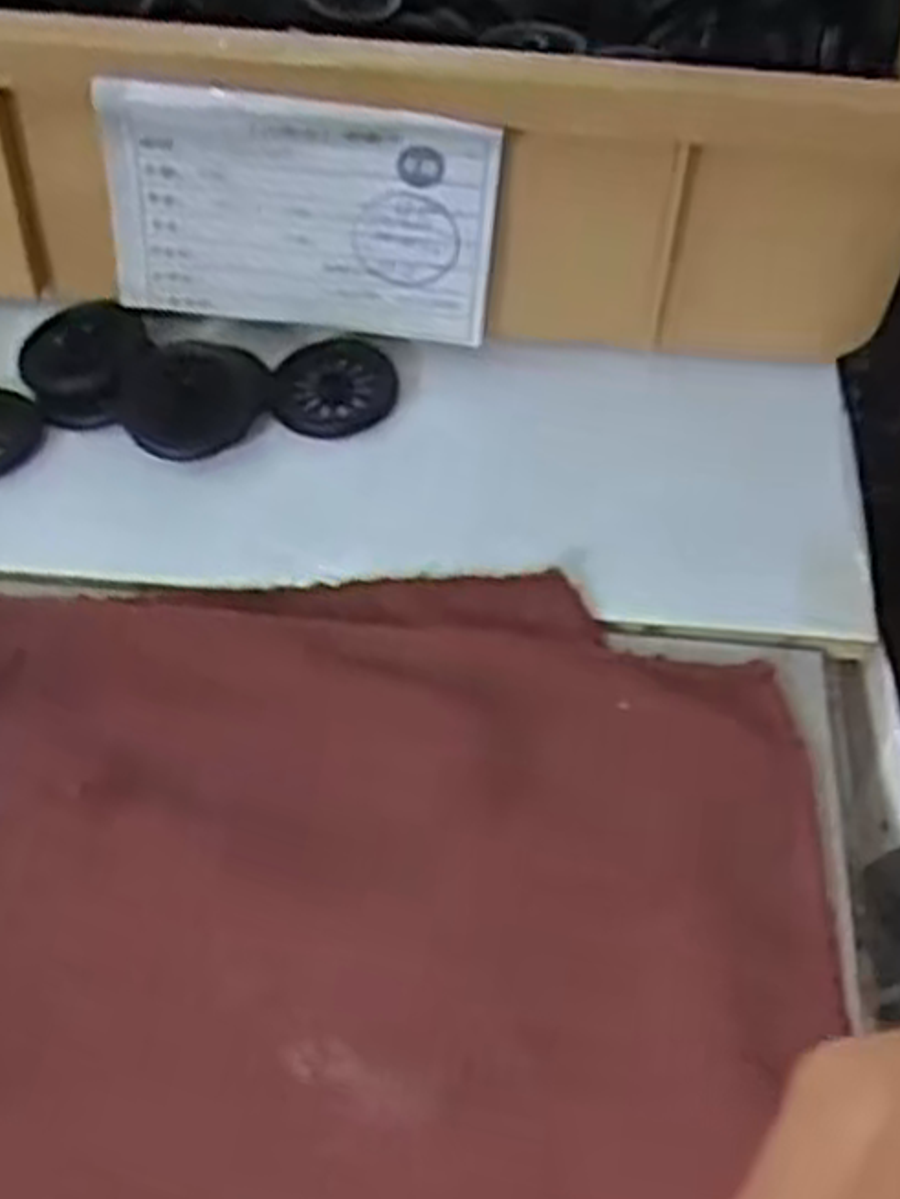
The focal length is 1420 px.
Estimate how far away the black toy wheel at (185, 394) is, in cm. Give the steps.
Opposite edges: (120, 400), (266, 400)
Real size ≈ 4.2 cm
Size in pixels = 266 − 120 = 146 px
Depth = focal length × real size ÷ size in pixels = 1420 × 4.2 ÷ 146 = 40.8 cm
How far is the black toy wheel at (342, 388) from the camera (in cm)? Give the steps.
Opposite edges: (269, 388), (400, 388)
Real size ≈ 3.9 cm
Size in pixels = 400 − 269 = 131 px
Depth = focal length × real size ÷ size in pixels = 1420 × 3.9 ÷ 131 = 42.3 cm
